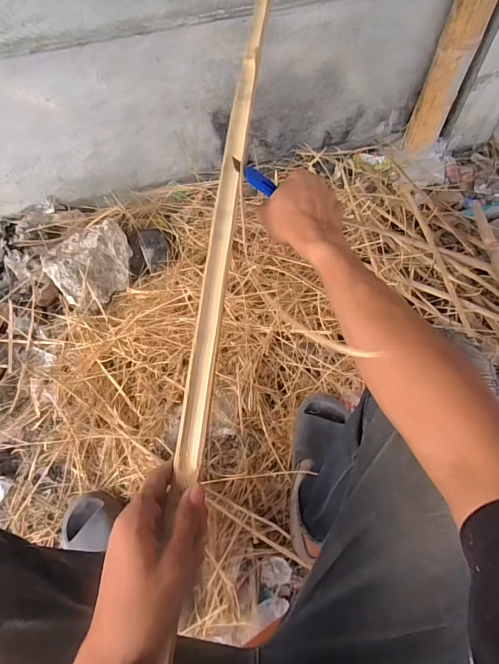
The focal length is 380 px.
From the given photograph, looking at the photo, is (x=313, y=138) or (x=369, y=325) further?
(x=313, y=138)

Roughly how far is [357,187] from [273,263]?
13.64 inches

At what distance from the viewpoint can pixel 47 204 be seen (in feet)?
3.501

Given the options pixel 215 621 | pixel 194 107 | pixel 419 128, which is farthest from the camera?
pixel 419 128

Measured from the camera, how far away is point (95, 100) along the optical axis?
902mm

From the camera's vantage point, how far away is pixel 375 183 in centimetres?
114.6

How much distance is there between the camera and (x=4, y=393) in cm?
90.0

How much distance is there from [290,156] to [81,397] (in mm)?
892

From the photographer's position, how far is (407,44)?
3.259 feet

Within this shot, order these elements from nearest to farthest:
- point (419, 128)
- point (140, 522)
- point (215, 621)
point (140, 522)
point (215, 621)
point (419, 128)

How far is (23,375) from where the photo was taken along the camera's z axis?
2.992 ft

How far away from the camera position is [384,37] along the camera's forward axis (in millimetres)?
964

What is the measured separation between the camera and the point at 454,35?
93.0 centimetres

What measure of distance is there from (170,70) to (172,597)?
1.005m

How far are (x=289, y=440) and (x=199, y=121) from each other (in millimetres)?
843

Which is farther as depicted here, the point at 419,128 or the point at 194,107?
the point at 419,128

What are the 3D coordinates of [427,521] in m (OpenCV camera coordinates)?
(0.170, 0.182, 0.367)

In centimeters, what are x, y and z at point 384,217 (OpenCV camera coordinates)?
(37.6, -32.0, 107.0)

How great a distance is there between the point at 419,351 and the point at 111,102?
3.086 feet

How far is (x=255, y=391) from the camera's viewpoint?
2.847 feet

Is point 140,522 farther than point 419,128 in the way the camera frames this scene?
No

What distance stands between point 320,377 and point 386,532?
0.494m

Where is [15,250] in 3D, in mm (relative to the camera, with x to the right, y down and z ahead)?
(-628, -218, 1030)
